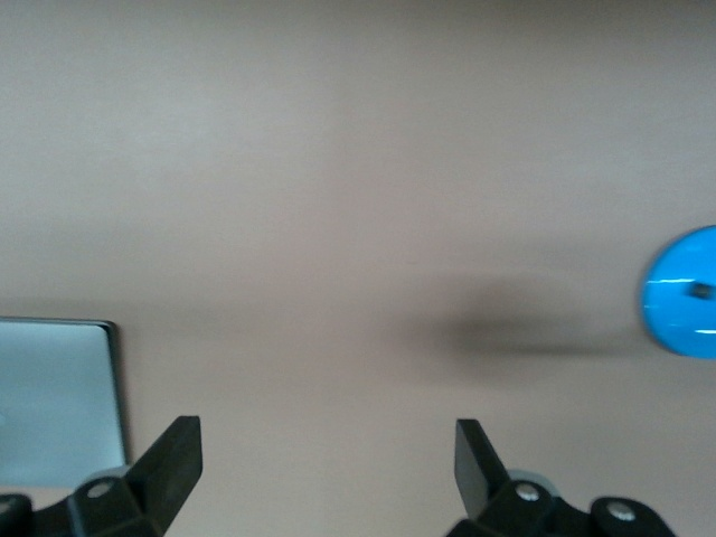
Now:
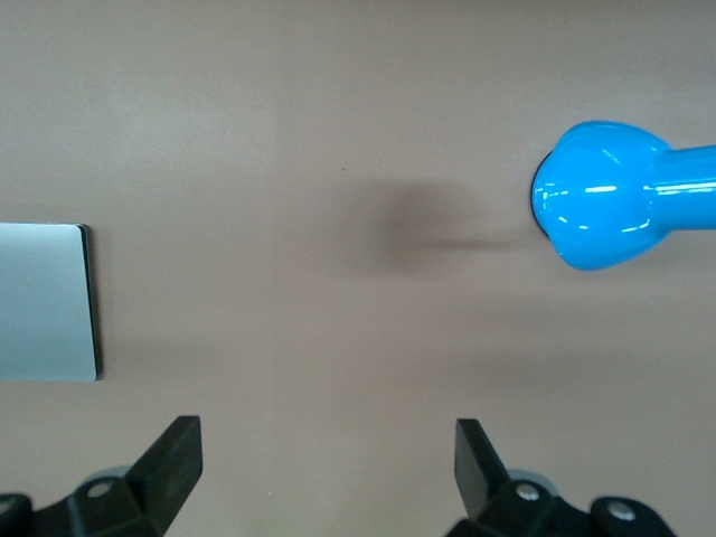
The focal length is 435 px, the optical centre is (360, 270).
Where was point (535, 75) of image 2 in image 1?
[657, 150]
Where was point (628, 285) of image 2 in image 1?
out of view
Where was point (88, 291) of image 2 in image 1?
[116, 393]
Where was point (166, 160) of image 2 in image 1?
[200, 250]
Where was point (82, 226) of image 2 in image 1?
[106, 325]
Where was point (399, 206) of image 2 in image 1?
[477, 306]
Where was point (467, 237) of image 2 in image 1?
[557, 343]
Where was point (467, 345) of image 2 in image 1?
[550, 462]
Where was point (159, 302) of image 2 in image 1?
[194, 406]
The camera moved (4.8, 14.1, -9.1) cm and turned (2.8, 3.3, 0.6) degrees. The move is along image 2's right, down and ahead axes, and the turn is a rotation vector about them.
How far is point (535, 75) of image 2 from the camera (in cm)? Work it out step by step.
Match in image 1: (657, 150)
Lens distortion: small
Without the rotation = (657, 150) rotated by (-2.8, -3.3, -0.6) degrees = (617, 174)
Shift in y = 174 − 75 = 99 px
Pixels from centre = 174 − 270 = -96 px
Depth = (focal length × move down − pixels from centre × move ahead) / shift = (435 × 14.1 − (-96) × (-9.1)) / 99 = (6133.5 − 873.6) / 99 = 5259.9 / 99 = 53.1 cm
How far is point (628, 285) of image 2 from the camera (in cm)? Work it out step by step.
Match in image 1: out of view, so can't triangulate
Estimated depth ≈ 57.2 cm
